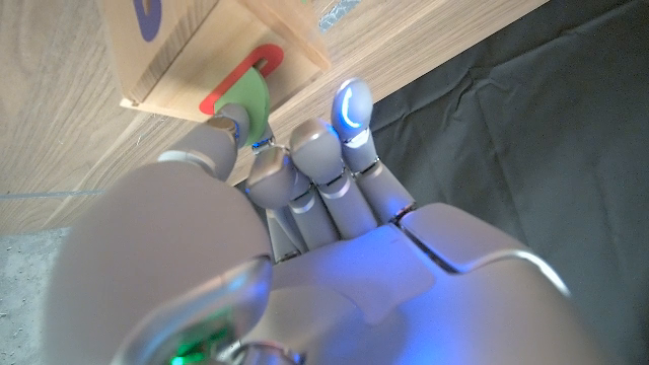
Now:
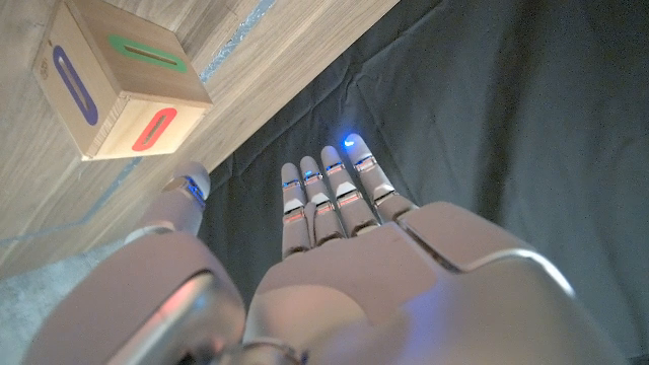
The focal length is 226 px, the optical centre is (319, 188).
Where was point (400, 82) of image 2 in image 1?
[546, 99]
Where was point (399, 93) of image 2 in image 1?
[541, 115]
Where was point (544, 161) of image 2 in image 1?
out of view
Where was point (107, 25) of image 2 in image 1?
out of view
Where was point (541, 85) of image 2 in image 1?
out of view
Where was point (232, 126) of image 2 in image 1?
[310, 118]
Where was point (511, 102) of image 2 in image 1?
out of view
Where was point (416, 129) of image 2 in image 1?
[560, 168]
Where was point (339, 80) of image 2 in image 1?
[451, 85]
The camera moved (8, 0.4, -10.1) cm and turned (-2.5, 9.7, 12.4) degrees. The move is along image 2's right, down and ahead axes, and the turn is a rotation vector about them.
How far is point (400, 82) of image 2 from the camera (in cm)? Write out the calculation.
Match in image 1: (546, 99)
Lens distortion: small, but non-square pixels can throw off triangulation
Estimated depth ≈ 51.2 cm
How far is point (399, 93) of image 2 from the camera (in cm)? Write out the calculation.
Match in image 1: (541, 115)
Lens distortion: small, but non-square pixels can throw off triangulation
Estimated depth ≈ 51.6 cm
